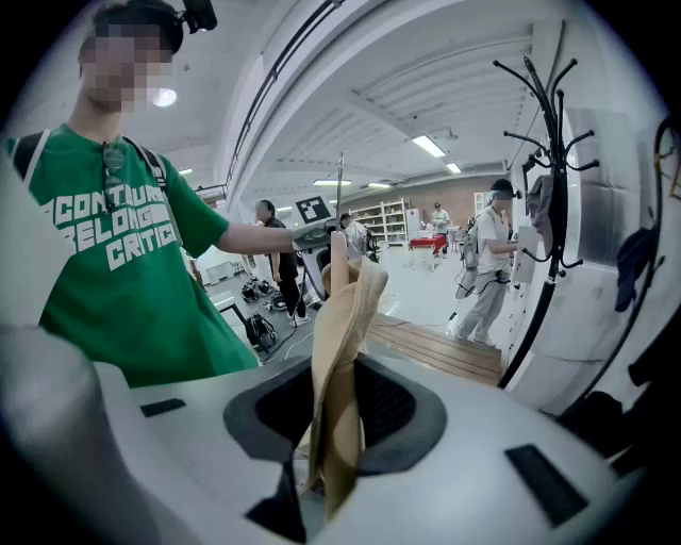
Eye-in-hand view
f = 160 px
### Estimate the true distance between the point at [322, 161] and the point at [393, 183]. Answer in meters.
about 2.80 metres

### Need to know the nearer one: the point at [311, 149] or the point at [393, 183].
the point at [311, 149]

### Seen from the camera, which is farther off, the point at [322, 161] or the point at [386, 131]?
the point at [322, 161]

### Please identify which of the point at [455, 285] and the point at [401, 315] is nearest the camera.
the point at [401, 315]

